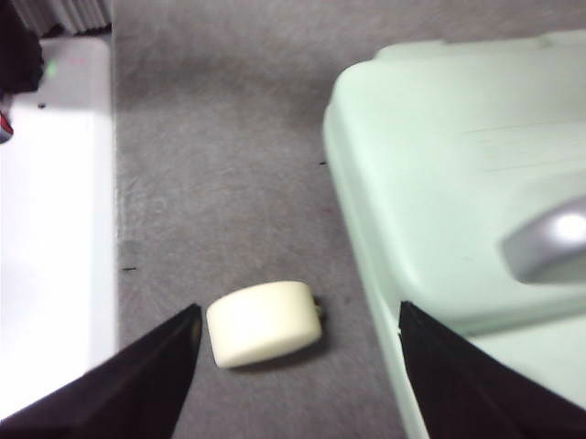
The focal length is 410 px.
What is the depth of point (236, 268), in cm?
27.5
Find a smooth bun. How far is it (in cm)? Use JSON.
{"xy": [266, 322], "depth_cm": 22.3}
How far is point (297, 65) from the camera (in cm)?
36.8
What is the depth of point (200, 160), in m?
0.313
